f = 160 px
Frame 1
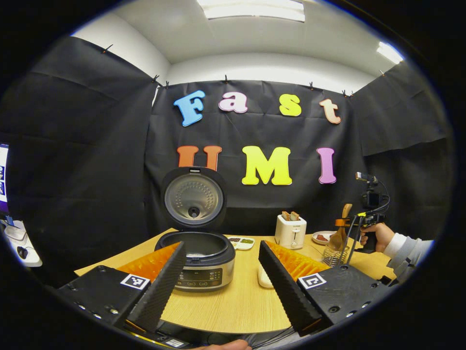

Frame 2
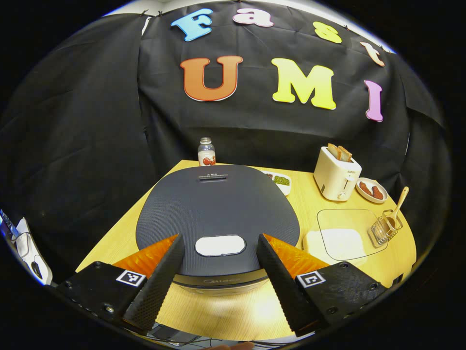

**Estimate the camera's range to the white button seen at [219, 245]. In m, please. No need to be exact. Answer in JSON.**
{"answer_m": 0.14}

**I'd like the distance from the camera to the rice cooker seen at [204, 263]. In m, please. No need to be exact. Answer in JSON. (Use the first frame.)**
{"answer_m": 0.30}

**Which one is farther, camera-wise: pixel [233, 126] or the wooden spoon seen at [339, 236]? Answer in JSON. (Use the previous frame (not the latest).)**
{"answer": "pixel [233, 126]"}

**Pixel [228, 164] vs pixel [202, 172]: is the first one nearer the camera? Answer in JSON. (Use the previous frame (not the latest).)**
{"answer": false}

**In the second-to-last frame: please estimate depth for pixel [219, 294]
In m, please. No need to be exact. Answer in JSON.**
{"answer_m": 0.31}

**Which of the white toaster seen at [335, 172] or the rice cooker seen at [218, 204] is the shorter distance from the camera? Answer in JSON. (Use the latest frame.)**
{"answer": "rice cooker"}

